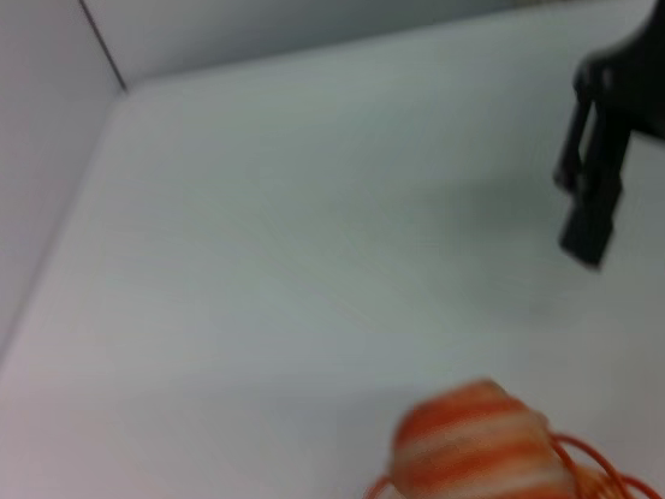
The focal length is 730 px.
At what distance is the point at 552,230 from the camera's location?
1.446 feet

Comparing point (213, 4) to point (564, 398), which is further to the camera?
point (213, 4)

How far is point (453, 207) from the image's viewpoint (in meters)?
0.47

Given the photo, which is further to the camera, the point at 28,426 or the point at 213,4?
the point at 213,4

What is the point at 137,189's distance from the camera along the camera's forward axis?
57.2 centimetres

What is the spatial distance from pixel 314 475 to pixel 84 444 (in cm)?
13.7

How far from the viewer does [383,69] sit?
603mm

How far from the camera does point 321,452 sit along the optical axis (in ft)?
1.23

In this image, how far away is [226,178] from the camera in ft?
1.82

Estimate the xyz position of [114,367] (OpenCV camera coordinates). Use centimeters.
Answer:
(-13.2, 7.2, 44.7)

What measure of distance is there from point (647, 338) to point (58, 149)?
419mm

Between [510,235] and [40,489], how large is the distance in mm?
302

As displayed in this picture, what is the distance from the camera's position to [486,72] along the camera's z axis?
56.6 centimetres

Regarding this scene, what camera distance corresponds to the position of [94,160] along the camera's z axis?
601mm

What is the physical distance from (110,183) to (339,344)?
270 mm

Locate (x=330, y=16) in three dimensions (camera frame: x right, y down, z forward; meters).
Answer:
(-0.002, -0.207, 0.648)

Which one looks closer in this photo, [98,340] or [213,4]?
[98,340]

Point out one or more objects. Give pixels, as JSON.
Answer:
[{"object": "bread", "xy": [481, 452]}]
